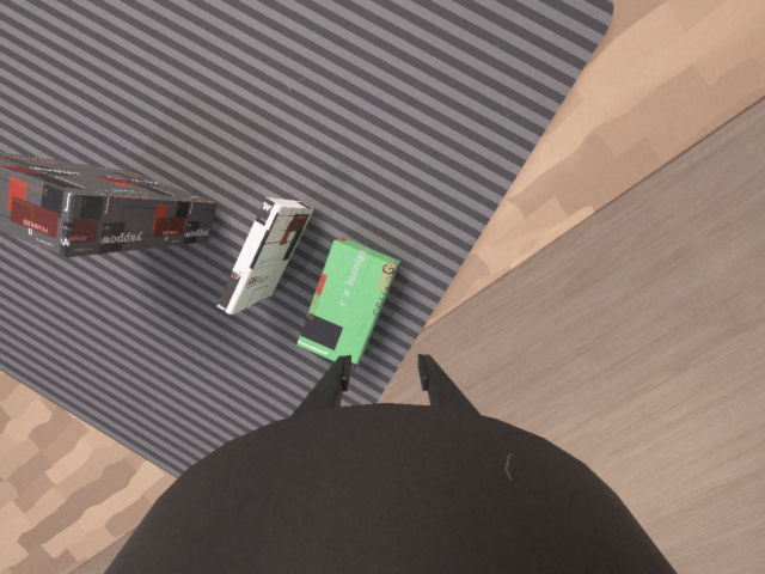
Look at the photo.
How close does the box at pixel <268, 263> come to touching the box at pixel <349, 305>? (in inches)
1

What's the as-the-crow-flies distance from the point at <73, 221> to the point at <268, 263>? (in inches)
3

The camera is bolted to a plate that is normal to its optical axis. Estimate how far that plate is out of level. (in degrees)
14

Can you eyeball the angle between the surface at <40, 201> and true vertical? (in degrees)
90

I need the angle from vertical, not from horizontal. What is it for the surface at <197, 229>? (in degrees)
0

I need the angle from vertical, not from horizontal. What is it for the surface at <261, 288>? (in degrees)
0

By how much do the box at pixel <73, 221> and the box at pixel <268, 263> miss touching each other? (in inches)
2

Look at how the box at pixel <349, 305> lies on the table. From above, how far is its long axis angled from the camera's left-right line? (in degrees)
69

